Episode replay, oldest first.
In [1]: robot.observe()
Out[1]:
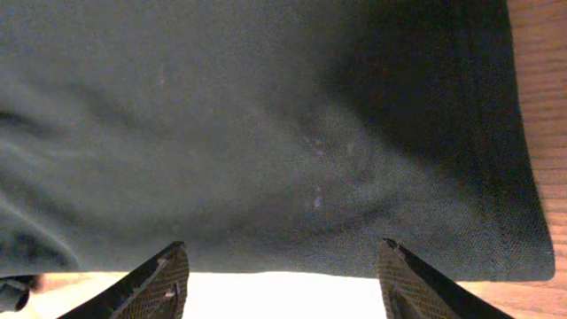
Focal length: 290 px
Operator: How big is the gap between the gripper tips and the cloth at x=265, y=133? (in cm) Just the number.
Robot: 7.5
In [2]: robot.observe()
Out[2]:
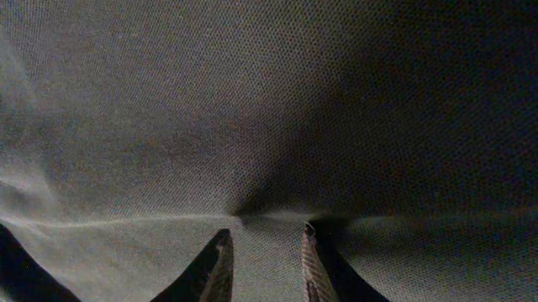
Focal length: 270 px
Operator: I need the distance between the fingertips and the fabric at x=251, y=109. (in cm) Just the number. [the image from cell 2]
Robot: 4.9
